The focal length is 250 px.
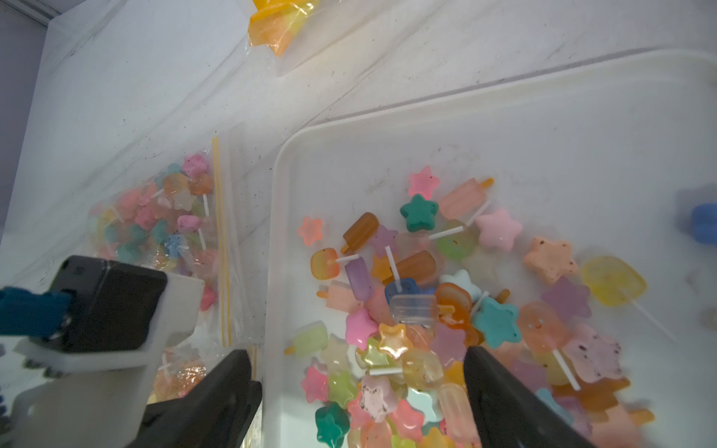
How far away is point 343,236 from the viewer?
187 mm

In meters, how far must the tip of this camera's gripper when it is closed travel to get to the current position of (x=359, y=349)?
0.078

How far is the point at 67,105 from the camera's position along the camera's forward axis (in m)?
0.387

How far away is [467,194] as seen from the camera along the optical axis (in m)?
0.160

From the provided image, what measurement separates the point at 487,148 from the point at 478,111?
0.025 m

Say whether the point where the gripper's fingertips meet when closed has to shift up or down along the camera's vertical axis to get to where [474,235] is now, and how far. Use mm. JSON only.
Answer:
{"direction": "up", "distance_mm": 41}

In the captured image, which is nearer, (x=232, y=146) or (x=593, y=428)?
(x=593, y=428)

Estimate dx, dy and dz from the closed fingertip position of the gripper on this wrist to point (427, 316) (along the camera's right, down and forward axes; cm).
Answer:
(4.1, 0.1, 4.7)

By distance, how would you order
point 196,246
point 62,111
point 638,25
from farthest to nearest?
1. point 62,111
2. point 196,246
3. point 638,25

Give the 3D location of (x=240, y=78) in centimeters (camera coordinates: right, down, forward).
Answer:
(-11.5, -13.3, 25.7)

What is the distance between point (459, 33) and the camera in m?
0.181

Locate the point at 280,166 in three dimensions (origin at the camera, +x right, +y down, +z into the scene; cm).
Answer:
(-6.1, -4.0, 21.1)

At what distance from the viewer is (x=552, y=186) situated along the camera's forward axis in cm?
14.6

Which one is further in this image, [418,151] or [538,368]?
[418,151]

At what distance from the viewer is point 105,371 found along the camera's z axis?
0.100m

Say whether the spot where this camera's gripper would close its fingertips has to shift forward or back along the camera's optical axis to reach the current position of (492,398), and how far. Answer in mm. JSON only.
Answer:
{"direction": "back", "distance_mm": 17}

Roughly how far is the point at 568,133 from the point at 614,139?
21mm

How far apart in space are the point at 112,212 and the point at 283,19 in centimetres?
26.4

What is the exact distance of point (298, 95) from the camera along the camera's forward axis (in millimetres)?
227

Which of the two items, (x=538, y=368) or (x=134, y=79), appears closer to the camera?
(x=538, y=368)

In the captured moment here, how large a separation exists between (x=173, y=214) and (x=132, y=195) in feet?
0.240

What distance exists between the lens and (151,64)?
0.318 metres

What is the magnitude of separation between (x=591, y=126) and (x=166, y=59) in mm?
423

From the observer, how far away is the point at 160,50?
0.316m

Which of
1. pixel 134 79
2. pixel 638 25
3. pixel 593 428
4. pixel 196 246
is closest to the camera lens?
pixel 593 428

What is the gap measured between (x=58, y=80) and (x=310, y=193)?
1.742ft

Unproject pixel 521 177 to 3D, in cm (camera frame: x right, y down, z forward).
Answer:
(10.3, -2.3, 15.3)
